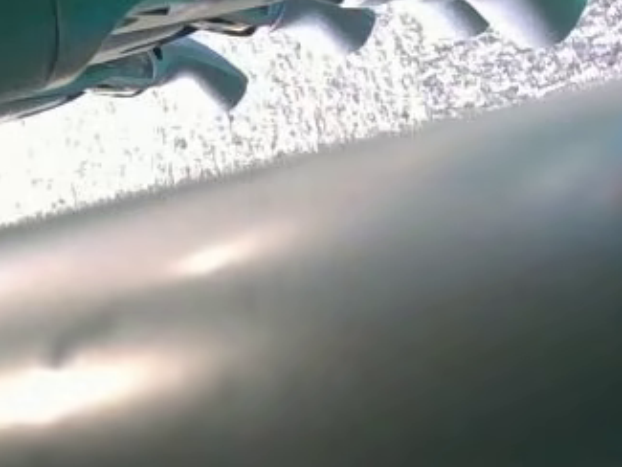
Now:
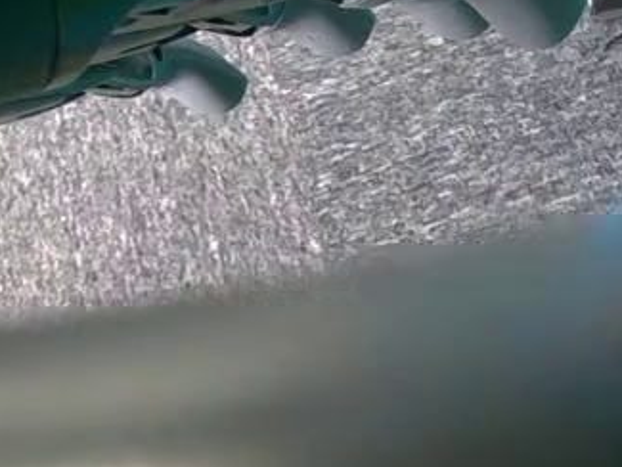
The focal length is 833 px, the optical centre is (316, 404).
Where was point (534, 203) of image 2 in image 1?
out of view
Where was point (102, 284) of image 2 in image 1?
[194, 149]
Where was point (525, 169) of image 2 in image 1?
out of view
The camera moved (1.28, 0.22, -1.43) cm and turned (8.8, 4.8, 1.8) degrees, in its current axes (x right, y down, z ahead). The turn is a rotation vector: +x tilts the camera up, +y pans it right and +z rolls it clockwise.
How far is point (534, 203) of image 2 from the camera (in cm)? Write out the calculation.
Same point in image 1: out of view, so can't triangulate
Estimated depth ~ 38.5 cm
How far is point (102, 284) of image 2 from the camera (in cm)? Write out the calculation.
Same point in image 1: (194, 149)
Lens distortion: small
Corrected for the turn = (194, 149) rotated by (-8.8, -4.8, -1.8) degrees = (121, 286)
Shift in x = 121 - 102 = 19 px
Pixels from centre = 121 - 316 = -195 px
Depth = (focal length * move right - pixels from centre * move ahead) / shift = (833 * 1.28 - (-195) * (-1.43)) / 19 = (1066.24 - 278.85) / 19 = 787.39 / 19 = 41.4 cm
